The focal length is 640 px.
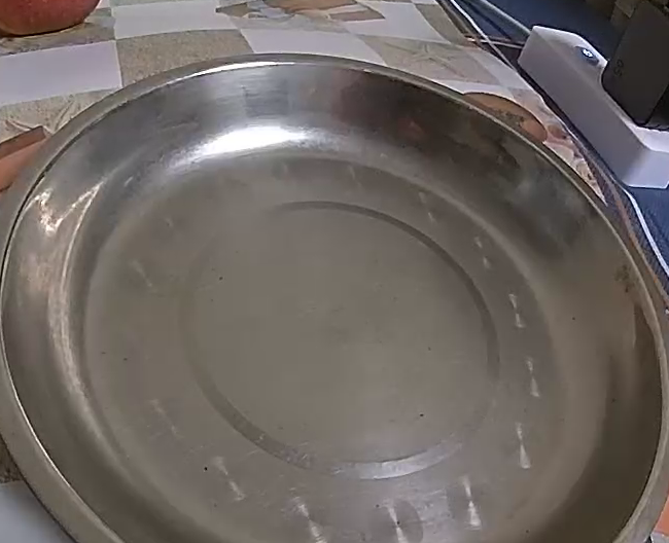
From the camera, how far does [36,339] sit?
0.552 ft

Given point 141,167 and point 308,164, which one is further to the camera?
point 308,164

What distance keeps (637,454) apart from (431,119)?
15.1 centimetres

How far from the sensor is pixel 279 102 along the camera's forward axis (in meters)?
0.261

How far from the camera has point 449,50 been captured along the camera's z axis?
1.174 feet

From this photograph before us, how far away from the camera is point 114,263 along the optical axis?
210 millimetres

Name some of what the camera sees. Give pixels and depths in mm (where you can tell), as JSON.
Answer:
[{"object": "charger", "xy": [659, 68]}, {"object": "empty steel plate", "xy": [323, 348], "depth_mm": 210}]

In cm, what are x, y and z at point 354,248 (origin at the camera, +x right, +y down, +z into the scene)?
(0.8, -0.9, 24.1)

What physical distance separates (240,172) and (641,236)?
192 mm

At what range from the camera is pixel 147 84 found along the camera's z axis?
0.783ft

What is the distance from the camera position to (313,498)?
17.5cm

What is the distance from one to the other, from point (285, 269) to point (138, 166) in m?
0.070

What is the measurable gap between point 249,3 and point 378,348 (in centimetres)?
26.1

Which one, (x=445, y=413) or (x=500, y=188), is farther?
(x=500, y=188)

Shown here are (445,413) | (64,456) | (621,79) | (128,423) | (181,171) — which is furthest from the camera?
(621,79)

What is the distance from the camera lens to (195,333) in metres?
0.203

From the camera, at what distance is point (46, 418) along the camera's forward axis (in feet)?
0.489

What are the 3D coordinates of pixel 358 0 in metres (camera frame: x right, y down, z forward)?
(0.026, -0.183, 0.400)
